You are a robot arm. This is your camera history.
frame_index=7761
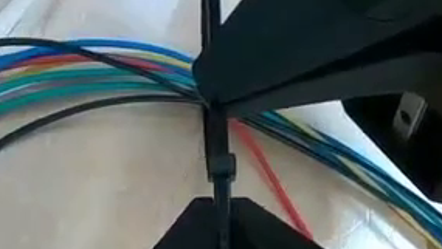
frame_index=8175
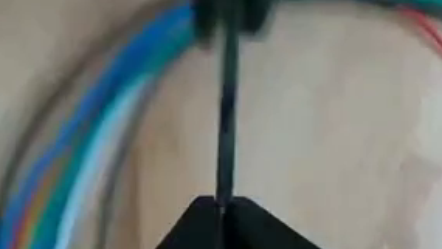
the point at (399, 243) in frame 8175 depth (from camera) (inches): 6.5
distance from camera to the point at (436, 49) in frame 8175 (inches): 7.6
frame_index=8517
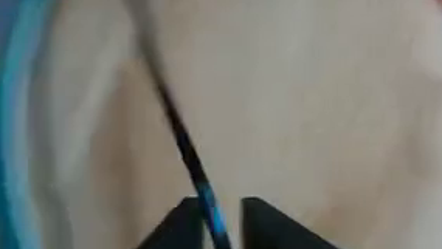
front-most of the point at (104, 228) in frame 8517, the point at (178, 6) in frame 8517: point at (104, 228) in frame 8517
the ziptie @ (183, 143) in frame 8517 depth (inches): 5.5
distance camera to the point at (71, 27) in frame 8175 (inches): 6.7
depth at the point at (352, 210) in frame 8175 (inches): 6.5
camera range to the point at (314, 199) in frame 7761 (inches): 7.6
